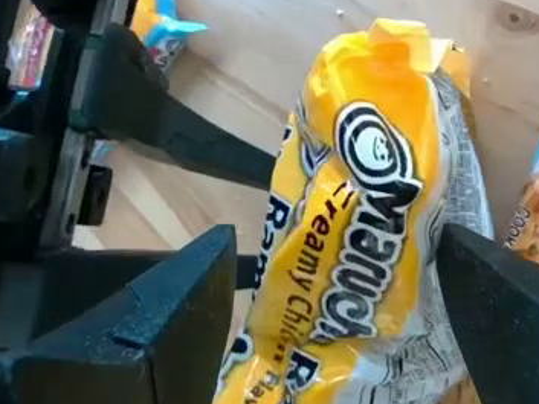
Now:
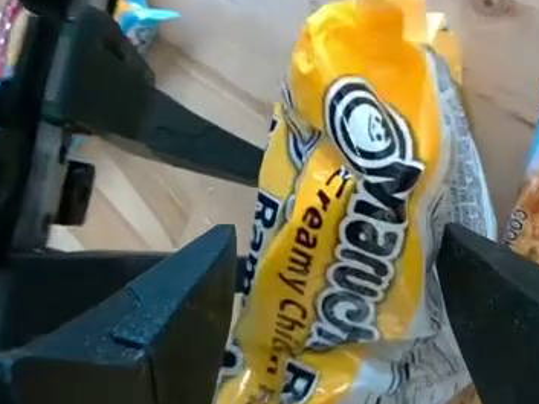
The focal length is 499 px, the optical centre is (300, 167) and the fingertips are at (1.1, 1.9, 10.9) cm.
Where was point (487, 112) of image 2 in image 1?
[498, 115]
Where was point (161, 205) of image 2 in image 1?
[182, 205]
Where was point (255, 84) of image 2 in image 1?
[280, 94]
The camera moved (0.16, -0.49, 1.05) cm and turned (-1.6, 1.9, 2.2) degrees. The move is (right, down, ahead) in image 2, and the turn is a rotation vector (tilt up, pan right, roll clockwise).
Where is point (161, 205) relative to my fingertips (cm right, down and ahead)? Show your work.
Match in image 1: (182, 205)
Lens distortion: small
With the camera's turn undone = (182, 205) rotated by (1.6, -1.9, -2.2) degrees = (166, 196)
Shift in y = 196 - 205 = -9 px, too small to triangulate
Estimated depth ≈ 26.2 cm
Right of the camera = (x - centre x) * depth / focal length = (161 - 300) * 26.2 / 499 = -7.3 cm
Down from the camera = (y - centre y) * depth / focal length = (205 - 167) * 26.2 / 499 = 2.0 cm
From the fingertips = (right, down, depth) - fingertips = (-7.3, 2.0, 26.2) - (1.1, 1.9, 10.9) = (-8.4, 0.1, 15.3) cm
If I closed now, would that point be between the fingertips? no
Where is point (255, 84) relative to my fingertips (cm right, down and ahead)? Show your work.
Match in image 1: (280, 94)
Lens distortion: small
With the camera's turn undone = (280, 94) rotated by (1.6, -1.9, -2.2) degrees = (260, 81)
Shift in x = 260 - 255 = 5 px, too small to triangulate
Estimated depth ≈ 22.2 cm
Right of the camera = (x - centre x) * depth / focal length = (255 - 300) * 22.2 / 499 = -2.0 cm
Down from the camera = (y - centre y) * depth / focal length = (84 - 167) * 22.2 / 499 = -3.7 cm
From the fingertips = (right, down, depth) - fingertips = (-2.0, -3.7, 22.2) - (1.1, 1.9, 10.9) = (-3.1, -5.6, 11.3) cm
If I closed now, would that point be between the fingertips? no
